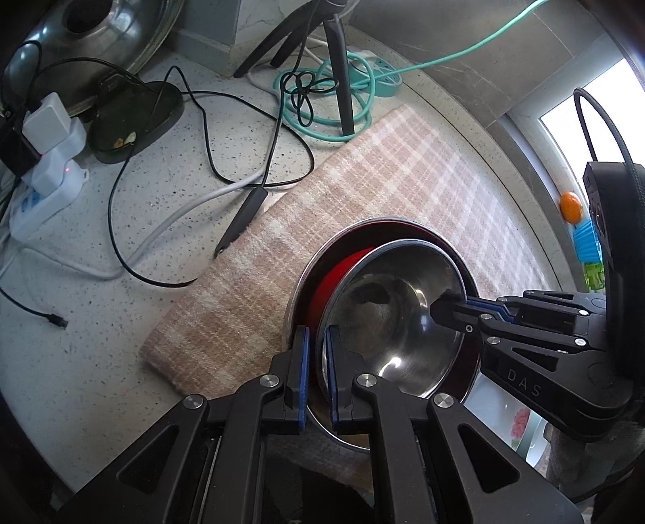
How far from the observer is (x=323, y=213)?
0.214 metres

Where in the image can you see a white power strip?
[44,190]

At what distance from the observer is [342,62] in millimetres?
190

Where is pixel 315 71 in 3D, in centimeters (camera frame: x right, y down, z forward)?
(-0.4, -30.0, 29.2)

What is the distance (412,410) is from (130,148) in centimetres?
31.9

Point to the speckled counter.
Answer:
(100, 302)

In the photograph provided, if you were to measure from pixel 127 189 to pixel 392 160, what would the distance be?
29.2 cm

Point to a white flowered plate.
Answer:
[519,423]

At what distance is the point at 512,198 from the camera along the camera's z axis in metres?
0.404

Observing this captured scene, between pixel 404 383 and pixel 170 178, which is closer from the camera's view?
pixel 404 383

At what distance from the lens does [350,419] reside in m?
0.064

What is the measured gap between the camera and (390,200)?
238 millimetres

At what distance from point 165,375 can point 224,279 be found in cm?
9.2

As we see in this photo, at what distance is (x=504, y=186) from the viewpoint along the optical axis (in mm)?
404

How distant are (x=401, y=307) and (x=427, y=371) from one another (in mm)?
52

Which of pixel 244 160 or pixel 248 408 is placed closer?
pixel 248 408

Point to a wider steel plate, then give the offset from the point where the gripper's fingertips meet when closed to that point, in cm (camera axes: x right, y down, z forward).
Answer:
(306, 282), offset (-0.5, -2.7, -0.2)

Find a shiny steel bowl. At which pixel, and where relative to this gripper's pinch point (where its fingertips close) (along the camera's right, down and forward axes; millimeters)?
[396, 318], offset (57, 1, 40)

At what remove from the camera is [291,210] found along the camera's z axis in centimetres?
20.2

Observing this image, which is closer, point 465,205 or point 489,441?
point 489,441

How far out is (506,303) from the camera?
0.130 m

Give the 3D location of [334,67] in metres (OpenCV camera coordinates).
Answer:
(0.018, -0.209, 0.196)
